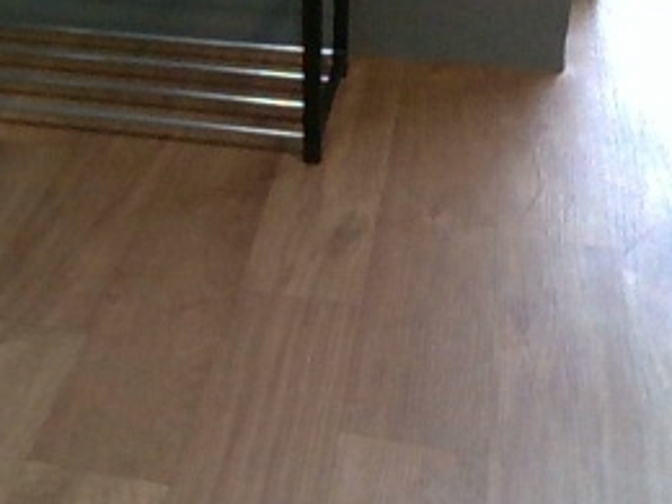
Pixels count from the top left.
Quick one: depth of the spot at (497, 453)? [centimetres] 74.7 cm
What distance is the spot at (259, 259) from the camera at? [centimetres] 90.8 cm
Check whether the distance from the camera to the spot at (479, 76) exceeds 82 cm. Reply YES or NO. YES
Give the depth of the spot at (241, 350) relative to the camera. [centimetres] 82.0 cm
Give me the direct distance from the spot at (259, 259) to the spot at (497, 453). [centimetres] 27.6 cm
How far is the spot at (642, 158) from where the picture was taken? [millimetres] 1045 mm
